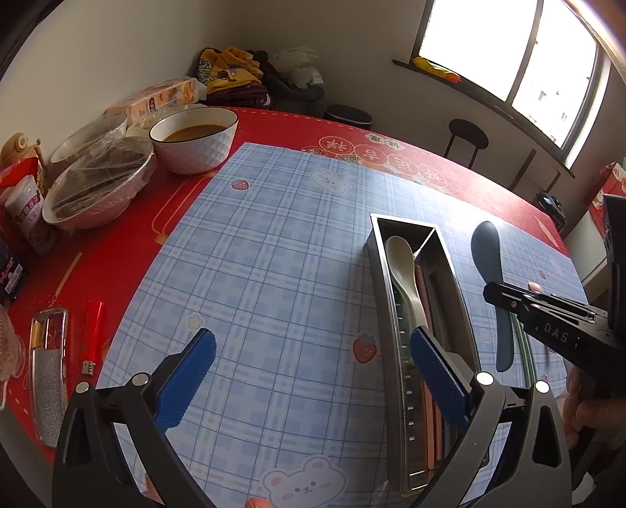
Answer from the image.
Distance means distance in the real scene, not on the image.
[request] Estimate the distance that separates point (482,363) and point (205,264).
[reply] roughly 13.3 inches
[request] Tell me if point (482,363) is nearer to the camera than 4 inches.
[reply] no
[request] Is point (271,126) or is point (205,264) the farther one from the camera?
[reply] point (271,126)
